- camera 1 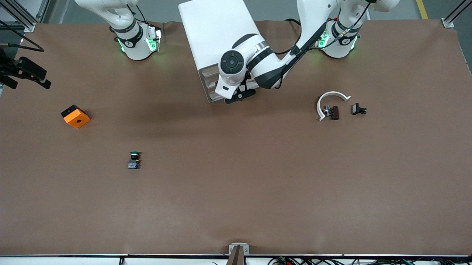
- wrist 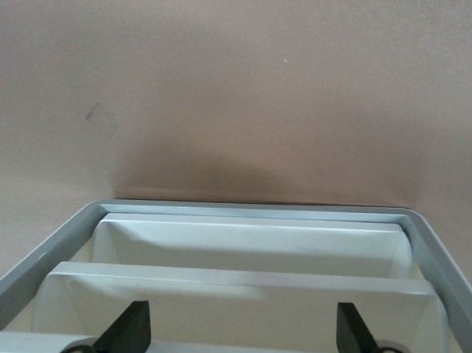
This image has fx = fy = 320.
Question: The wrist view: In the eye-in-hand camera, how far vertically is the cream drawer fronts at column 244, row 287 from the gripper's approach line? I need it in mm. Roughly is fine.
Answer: Up: 4 millimeters.

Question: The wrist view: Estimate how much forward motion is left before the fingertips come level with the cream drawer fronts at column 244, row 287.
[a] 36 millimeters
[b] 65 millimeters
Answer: a

